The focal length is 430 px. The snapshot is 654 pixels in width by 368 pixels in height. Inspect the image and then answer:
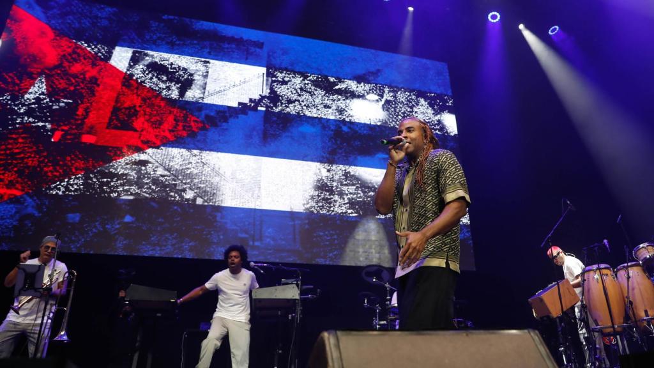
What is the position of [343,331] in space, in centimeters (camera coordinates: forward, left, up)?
(123, -5, -42)

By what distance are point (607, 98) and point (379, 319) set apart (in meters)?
5.61

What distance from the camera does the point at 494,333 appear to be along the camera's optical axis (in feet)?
4.44

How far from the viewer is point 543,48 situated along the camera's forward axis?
8109mm

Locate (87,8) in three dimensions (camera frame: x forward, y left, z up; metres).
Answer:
(6.35, 3.57, 2.61)

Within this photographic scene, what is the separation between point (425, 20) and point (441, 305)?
7.36 m

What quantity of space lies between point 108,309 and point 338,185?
12.2 ft

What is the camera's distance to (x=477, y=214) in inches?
303

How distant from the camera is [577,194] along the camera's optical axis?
7.65 metres

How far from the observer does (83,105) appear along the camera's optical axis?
581 centimetres

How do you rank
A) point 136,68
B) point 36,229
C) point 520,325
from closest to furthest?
point 36,229 < point 136,68 < point 520,325

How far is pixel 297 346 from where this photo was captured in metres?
5.20

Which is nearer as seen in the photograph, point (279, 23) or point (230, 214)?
point (230, 214)

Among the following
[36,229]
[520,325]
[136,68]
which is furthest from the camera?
[520,325]

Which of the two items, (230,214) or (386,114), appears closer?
(230,214)

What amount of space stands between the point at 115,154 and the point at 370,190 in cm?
356

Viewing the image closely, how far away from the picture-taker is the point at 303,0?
7.62 metres

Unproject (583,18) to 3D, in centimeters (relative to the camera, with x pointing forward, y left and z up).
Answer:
(746, -449, 289)

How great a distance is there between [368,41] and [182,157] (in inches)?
171

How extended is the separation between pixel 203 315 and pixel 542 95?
7.22 m

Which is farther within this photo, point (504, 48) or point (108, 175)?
point (504, 48)

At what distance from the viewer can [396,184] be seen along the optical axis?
2357 mm

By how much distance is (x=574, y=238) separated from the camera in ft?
24.9
